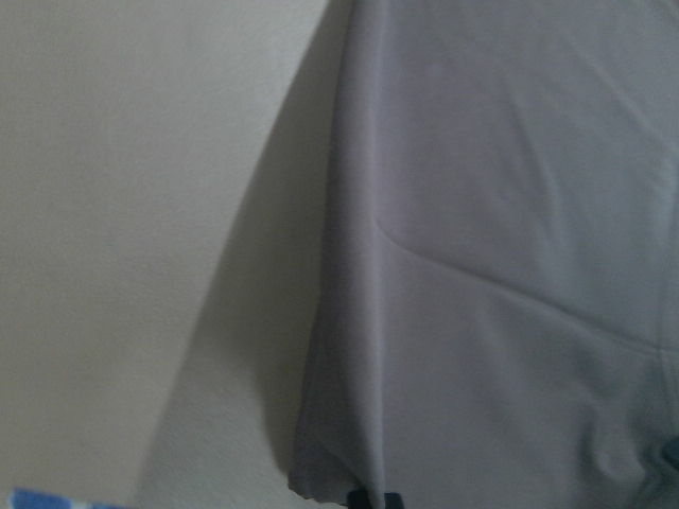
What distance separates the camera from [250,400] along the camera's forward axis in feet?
0.656

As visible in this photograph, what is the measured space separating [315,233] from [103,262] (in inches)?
3.35

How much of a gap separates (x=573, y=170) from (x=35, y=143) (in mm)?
289

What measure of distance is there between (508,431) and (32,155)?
0.261m

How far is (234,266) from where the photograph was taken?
0.652ft

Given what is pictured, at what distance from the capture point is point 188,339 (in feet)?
0.620

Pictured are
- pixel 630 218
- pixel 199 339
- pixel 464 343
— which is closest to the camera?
pixel 199 339

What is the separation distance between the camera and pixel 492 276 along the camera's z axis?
27.2 centimetres

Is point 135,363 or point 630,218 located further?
point 630,218

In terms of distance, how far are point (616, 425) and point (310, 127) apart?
284mm

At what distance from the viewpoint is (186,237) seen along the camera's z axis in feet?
0.622

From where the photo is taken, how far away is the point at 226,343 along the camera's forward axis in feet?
0.643

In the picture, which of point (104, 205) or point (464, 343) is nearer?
point (104, 205)

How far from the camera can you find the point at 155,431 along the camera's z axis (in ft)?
0.598

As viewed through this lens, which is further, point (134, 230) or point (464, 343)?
point (464, 343)

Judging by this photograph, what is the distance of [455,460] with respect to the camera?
25.6cm

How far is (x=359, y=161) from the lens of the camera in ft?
0.739

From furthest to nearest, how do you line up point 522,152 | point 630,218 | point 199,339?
1. point 630,218
2. point 522,152
3. point 199,339

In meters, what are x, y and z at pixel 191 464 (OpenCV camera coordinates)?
(-0.057, 0.079, 0.188)

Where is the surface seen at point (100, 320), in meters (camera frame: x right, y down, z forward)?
(-0.084, 0.022, 0.174)

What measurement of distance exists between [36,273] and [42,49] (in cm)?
7.6

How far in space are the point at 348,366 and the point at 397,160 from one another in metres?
0.104

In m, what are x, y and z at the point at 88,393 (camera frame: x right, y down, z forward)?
(-0.087, 0.048, 0.171)
